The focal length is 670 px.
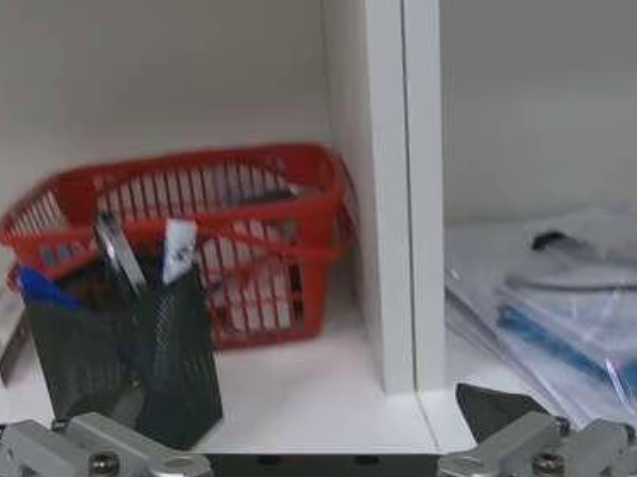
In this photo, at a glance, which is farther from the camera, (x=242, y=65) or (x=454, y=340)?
(x=242, y=65)

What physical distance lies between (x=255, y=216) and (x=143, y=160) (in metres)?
0.20

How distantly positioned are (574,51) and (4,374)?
539 mm

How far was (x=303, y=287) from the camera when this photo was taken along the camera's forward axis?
0.47m

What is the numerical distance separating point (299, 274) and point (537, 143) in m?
0.29

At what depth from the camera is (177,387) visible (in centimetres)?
37.3

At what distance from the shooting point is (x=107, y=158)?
592mm

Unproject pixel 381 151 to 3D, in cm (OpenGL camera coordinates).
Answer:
(3.4, 4.7, -36.8)

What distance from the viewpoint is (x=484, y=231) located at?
596 mm

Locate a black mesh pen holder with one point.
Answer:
[126,350]

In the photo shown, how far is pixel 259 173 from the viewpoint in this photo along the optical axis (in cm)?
60.2

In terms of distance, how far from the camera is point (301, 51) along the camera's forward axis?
576 millimetres

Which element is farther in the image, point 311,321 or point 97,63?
point 97,63

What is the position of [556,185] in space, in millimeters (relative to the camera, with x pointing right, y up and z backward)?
(223, 50, -643)

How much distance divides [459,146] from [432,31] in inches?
11.11

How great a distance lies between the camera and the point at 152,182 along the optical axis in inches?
23.34

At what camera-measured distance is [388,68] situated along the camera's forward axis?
35.2 centimetres

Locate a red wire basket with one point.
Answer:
(226, 231)

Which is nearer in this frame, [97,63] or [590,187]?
[97,63]
